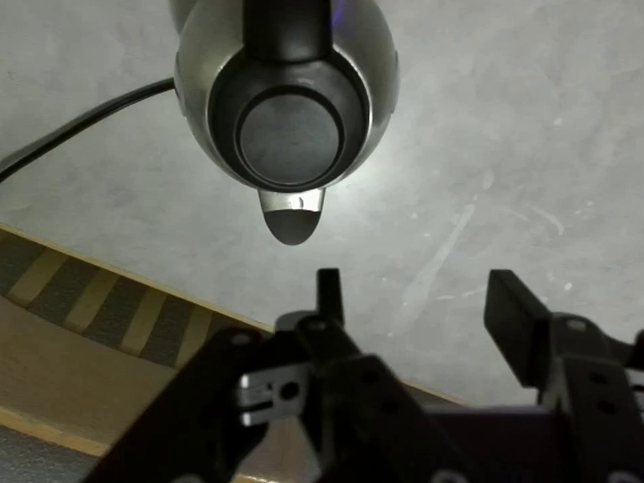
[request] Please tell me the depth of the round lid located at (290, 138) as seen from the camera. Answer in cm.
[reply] 26.0
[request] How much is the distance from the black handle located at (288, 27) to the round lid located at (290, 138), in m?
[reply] 0.054
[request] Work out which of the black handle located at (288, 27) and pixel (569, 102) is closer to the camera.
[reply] black handle located at (288, 27)
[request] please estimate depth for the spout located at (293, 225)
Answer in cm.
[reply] 31.1
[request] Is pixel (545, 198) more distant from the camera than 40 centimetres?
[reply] yes
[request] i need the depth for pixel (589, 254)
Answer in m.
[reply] 0.584
